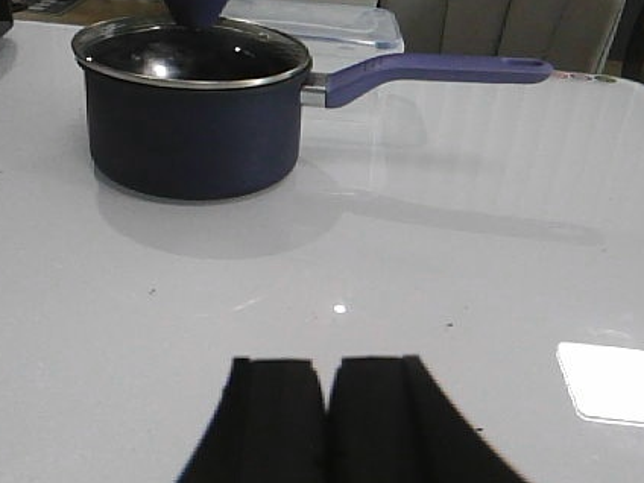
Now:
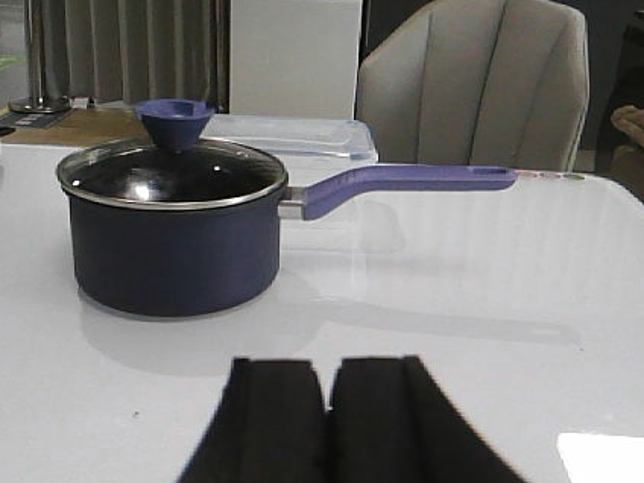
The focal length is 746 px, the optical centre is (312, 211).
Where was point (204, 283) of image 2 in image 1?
[221, 167]
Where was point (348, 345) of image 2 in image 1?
[365, 237]
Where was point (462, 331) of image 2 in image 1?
[481, 228]
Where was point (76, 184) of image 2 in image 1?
[91, 59]
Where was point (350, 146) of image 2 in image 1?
[375, 34]
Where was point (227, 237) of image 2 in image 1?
[246, 121]
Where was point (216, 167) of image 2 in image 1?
[237, 48]
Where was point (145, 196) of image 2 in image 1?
[163, 73]
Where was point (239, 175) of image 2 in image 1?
[261, 57]
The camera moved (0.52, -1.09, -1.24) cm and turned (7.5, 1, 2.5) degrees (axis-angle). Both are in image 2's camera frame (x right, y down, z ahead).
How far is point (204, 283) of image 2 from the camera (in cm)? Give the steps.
Same point in image 1: (221, 167)
Lens distortion: small
With the camera's turn undone = (221, 167) rotated by (-7.5, -1, -2.5) degrees = (208, 269)
Parallax in y = 269 - 283 = -14 px
Pixels from centre = 269 - 211 = 58 px
Depth = (focal length * move down - pixels from centre * move ahead) / parallax = (746 * (-1.09) - 58 * (-1.24)) / (-14) = (-813.14 - (-71.92)) / (-14) = -741.22 / (-14) = 52.9 cm
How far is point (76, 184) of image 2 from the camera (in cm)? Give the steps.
Same point in image 1: (91, 59)
Lens distortion: small
With the camera's turn undone = (91, 59) rotated by (-7.5, -1, -2.5) degrees = (76, 168)
Parallax in y = 168 - 184 = -16 px
Pixels from centre = 168 - 211 = -43 px
Depth = (focal length * move down - pixels from centre * move ahead) / parallax = (746 * (-1.09) - (-43) * (-1.24)) / (-16) = (-813.14 - 53.32) / (-16) = -866.46 / (-16) = 54.2 cm
